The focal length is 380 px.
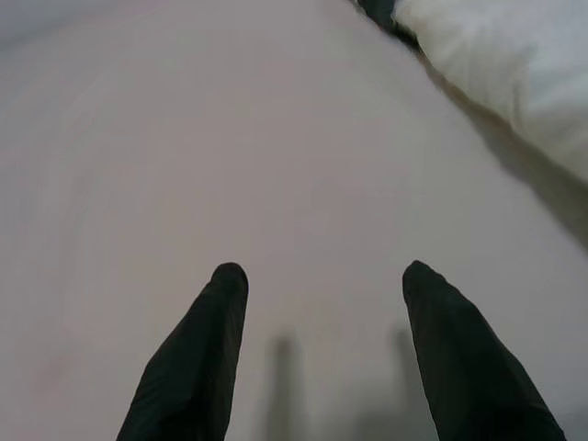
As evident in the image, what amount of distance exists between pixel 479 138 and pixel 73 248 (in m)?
0.303

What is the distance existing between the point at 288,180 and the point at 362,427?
16.1 centimetres

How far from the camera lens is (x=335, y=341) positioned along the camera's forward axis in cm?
18.9

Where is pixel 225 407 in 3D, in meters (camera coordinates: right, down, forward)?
(-0.014, 0.036, 0.072)

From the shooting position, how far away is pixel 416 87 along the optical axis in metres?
0.293

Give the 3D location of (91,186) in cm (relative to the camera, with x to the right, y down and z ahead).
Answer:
(-18.4, -3.0, 33.6)

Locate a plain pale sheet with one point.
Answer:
(229,156)

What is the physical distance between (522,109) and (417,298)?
0.183m

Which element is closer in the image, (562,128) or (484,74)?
(562,128)

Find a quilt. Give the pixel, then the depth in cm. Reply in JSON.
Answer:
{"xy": [514, 65], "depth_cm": 23.4}

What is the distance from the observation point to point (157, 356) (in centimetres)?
6.8

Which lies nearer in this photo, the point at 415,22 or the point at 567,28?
the point at 567,28

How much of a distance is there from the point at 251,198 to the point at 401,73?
0.167 m

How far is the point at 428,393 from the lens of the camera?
84 mm

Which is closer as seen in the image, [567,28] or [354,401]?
[354,401]

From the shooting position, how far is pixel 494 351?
6.9 cm

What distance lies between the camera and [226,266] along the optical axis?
4.07 inches

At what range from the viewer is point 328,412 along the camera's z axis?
172mm

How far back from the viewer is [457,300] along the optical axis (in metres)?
0.083
